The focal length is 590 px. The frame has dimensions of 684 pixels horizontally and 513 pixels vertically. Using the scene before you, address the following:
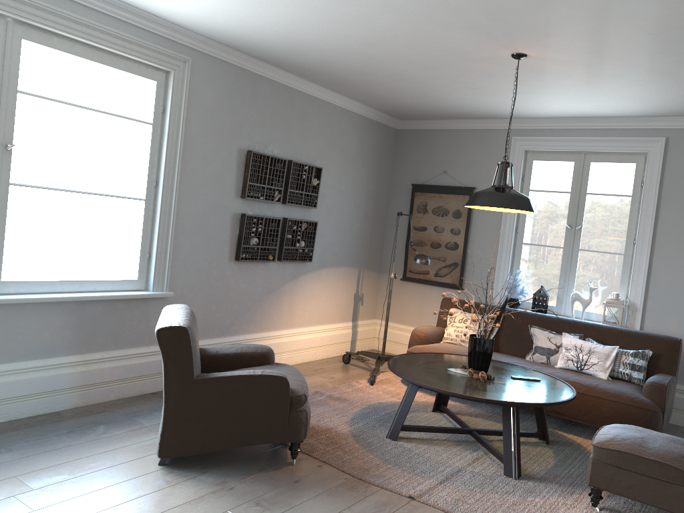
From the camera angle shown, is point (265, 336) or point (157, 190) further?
point (265, 336)

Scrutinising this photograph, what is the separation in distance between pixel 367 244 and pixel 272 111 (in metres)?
2.13

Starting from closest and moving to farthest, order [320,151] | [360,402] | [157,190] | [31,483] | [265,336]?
[31,483] → [157,190] → [360,402] → [265,336] → [320,151]

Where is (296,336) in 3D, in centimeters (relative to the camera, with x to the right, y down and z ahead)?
(-46, 84, 593)

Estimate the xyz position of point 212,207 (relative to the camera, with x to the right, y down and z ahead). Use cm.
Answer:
(-106, -37, 487)

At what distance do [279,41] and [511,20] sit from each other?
1743mm

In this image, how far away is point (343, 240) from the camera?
254 inches

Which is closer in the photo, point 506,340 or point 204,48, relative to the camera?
point 204,48

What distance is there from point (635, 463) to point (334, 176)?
3.94 metres

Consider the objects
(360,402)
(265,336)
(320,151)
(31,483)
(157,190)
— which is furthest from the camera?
(320,151)

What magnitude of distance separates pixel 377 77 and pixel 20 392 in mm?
3623

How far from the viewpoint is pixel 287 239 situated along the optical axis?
18.3ft

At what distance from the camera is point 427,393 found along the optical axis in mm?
5349

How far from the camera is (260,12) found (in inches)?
150

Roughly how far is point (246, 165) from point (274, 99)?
70 centimetres

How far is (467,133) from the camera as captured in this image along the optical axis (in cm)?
656

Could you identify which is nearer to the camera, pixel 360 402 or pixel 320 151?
pixel 360 402

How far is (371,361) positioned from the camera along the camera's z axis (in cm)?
647

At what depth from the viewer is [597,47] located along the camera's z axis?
3766 mm

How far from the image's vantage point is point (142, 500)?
2868 mm

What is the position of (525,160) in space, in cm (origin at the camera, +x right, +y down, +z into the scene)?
(193, -97, 624)

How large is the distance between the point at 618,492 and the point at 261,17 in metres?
3.57

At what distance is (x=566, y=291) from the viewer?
5.93 metres
